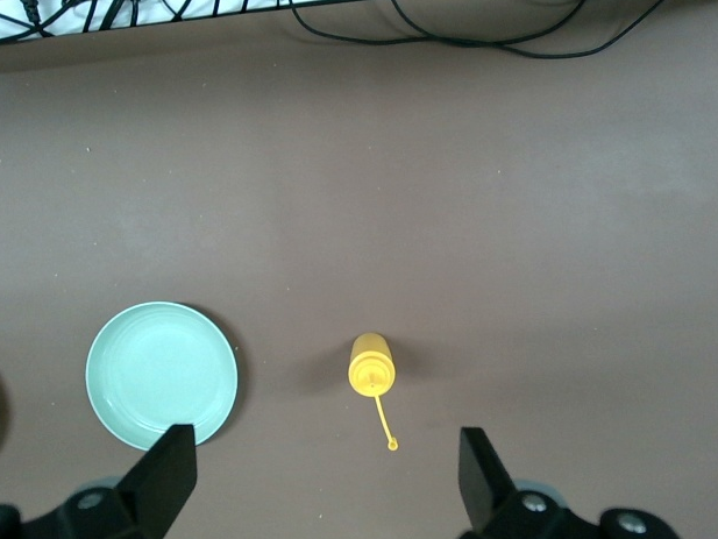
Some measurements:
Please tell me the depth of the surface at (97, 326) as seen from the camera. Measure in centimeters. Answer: approx. 60.7 centimeters
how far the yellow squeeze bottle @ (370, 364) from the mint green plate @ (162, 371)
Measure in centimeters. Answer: approx. 31.4 centimeters
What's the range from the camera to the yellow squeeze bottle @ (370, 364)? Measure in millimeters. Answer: approx. 452 millimeters
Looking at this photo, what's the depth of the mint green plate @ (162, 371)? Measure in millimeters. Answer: approx. 599 millimeters
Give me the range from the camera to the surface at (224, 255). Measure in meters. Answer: approx. 0.601 meters
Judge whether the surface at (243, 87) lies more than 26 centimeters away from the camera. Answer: yes
